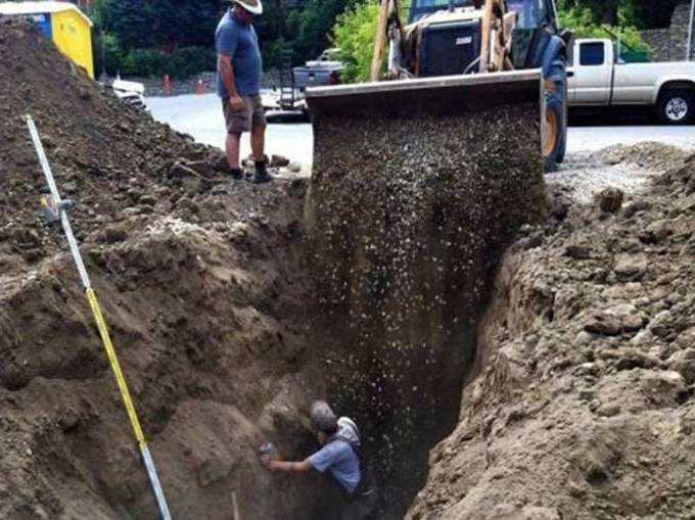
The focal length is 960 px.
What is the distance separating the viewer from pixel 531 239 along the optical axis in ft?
24.9

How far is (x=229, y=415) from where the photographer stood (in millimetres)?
7062

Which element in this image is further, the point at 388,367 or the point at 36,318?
the point at 388,367

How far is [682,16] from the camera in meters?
25.9

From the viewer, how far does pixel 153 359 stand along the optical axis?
6.61 m

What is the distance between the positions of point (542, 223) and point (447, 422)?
1845 mm

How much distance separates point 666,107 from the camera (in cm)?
1839

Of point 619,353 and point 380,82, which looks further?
point 380,82

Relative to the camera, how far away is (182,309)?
7.04 meters

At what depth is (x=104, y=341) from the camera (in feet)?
19.5

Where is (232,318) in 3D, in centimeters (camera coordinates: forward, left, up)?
(738, 88, -45)

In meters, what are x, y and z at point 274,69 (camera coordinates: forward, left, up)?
(38.44, 2.91, 7.58)

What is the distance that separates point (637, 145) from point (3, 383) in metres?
8.07

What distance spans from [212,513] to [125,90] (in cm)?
1488

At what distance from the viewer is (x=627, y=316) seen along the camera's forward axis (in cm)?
511

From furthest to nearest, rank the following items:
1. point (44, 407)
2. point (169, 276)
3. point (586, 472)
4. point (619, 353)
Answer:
point (169, 276) > point (44, 407) > point (619, 353) > point (586, 472)

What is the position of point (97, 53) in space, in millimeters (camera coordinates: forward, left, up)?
(23156, 5999, 4956)

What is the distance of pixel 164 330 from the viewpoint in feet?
22.3

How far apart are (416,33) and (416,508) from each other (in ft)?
18.2

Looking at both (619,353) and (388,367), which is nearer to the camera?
(619,353)

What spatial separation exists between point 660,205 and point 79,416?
4.48m

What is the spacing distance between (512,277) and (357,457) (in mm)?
1938

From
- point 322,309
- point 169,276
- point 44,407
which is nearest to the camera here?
point 44,407
